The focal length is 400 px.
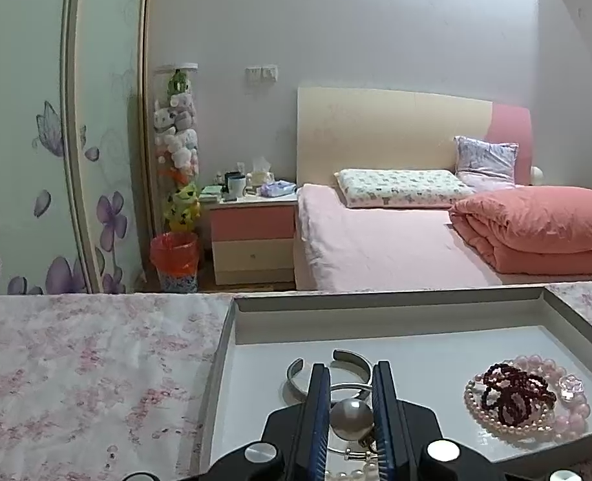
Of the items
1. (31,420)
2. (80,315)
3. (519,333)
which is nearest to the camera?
(31,420)

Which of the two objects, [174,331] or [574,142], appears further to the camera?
[574,142]

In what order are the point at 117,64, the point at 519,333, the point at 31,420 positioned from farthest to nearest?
the point at 117,64 → the point at 519,333 → the point at 31,420

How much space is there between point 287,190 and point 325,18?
40.04 inches

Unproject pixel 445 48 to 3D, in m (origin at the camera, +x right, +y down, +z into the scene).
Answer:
(0.848, -1.176, 2.072)

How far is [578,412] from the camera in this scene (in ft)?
0.712

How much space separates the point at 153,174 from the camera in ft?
7.015

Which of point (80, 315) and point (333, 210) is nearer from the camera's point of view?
point (80, 315)

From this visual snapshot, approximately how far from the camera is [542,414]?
22.0 centimetres

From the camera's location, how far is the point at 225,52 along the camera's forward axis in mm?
2048

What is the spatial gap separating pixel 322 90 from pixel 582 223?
4.935 ft

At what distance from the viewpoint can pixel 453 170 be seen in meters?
2.217

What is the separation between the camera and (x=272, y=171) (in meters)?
2.273

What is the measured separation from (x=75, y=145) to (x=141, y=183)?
0.832 meters

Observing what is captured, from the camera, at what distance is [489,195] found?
4.482ft

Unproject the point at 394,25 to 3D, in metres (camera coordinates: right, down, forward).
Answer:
(0.525, -1.264, 2.030)

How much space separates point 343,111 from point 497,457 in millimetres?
2111

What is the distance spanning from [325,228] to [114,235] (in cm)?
99.9

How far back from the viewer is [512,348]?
31.7 cm

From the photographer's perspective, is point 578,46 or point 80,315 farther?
point 578,46

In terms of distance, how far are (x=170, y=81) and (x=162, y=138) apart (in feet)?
1.024

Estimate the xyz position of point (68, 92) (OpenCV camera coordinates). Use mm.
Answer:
(-869, -566, 1257)

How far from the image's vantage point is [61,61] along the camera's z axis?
1.195m
